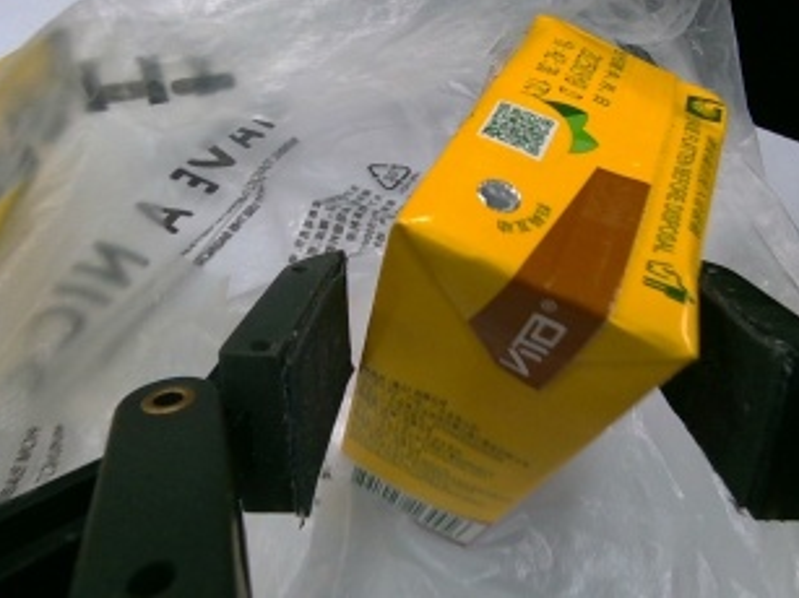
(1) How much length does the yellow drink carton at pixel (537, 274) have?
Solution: Looks like 4.5 inches.
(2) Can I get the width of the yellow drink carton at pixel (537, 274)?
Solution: Close to 1.5 inches.
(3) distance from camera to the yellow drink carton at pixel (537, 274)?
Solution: Around 2.7 inches.
